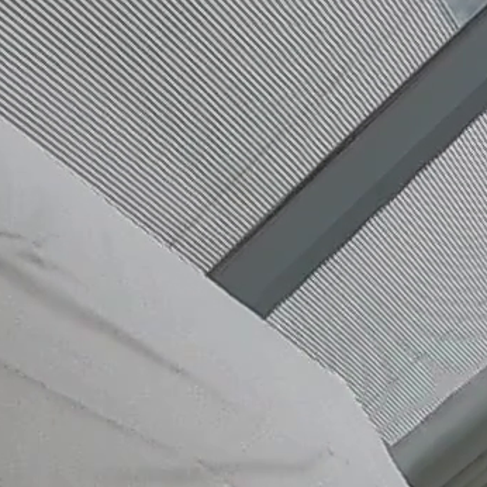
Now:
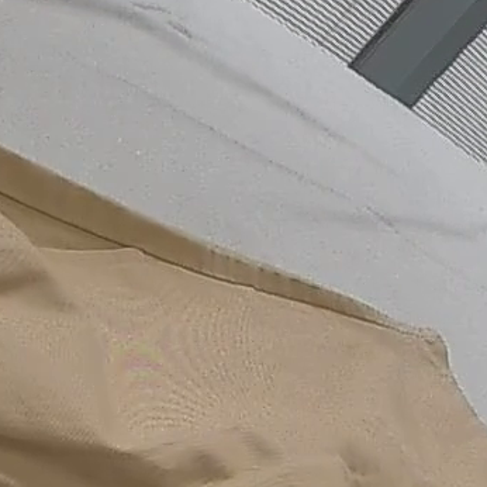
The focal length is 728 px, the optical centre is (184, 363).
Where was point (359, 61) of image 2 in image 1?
[222, 267]
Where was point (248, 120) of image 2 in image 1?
[87, 362]
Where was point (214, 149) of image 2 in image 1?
[43, 406]
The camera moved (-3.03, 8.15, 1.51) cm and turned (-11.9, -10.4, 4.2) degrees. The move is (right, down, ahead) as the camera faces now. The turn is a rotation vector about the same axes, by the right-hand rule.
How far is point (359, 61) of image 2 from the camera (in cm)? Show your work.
Same point in image 1: (222, 267)
Lens distortion: too large to triangulate
Depth by eye ≈ 144.2 cm
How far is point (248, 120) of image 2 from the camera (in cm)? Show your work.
Same point in image 1: (87, 362)
Lens distortion: too large to triangulate
Depth by eye ≈ 62.3 cm
